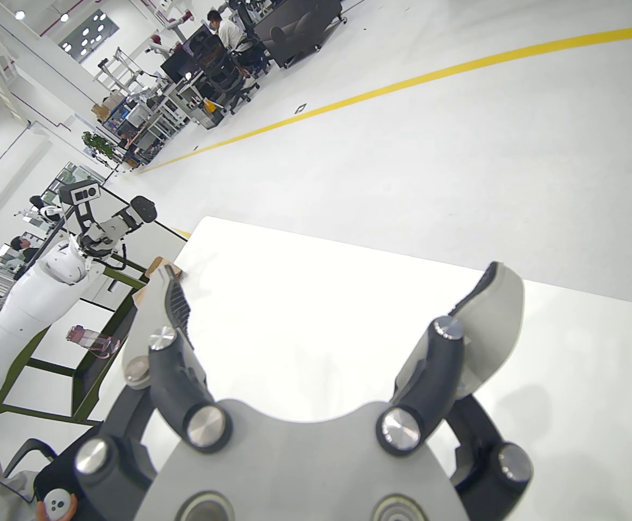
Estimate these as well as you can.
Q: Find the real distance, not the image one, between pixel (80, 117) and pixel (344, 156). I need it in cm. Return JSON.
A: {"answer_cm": 636.4}
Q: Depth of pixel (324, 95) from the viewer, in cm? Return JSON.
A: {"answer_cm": 228.2}
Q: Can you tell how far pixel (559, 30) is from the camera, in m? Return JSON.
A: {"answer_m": 1.123}
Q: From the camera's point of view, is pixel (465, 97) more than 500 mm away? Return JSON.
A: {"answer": true}
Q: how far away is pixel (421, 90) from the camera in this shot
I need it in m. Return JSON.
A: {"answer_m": 1.526}
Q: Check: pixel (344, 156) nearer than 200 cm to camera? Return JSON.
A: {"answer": true}
